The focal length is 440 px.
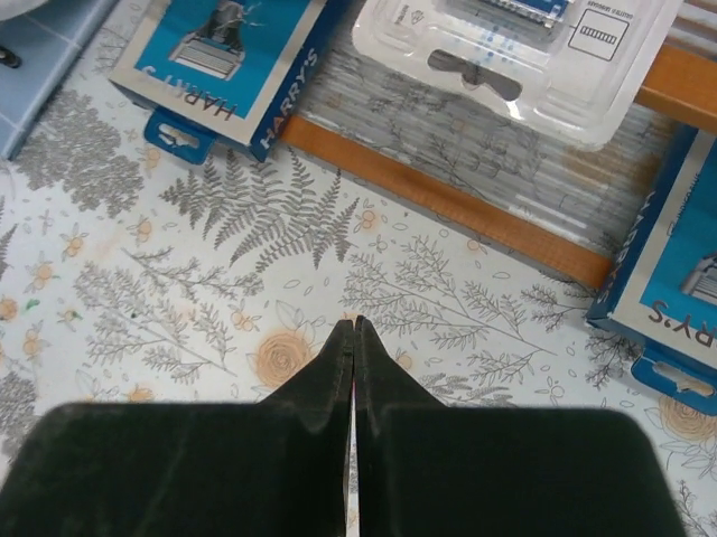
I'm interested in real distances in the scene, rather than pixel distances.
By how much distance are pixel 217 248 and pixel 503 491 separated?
33.1 centimetres

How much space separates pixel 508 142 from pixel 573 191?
5.7cm

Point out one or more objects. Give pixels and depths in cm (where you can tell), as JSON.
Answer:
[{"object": "blue pack", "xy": [219, 57], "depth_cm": 28.8}, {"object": "clear-fronted pack", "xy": [515, 46]}]

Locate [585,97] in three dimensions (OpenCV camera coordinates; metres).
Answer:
(0.080, -0.062, 0.154)

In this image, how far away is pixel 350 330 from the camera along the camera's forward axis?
5.22 inches

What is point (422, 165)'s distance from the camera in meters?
0.32

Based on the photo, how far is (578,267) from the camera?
0.920 feet

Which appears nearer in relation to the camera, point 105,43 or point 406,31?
point 406,31

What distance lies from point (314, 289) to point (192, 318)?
98 millimetres

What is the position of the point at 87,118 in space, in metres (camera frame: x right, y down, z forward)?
(-0.225, -0.129, 0.361)

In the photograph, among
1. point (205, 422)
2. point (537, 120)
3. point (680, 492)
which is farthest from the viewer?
point (680, 492)

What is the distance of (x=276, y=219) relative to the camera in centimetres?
33.4

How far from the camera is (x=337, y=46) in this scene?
13.26 inches

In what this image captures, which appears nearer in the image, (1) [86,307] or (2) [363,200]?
(2) [363,200]

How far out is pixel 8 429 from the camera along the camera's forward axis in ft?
1.14

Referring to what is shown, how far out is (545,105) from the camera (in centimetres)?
15.6

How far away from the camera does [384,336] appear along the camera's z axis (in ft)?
1.04

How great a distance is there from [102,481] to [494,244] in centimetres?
30.6
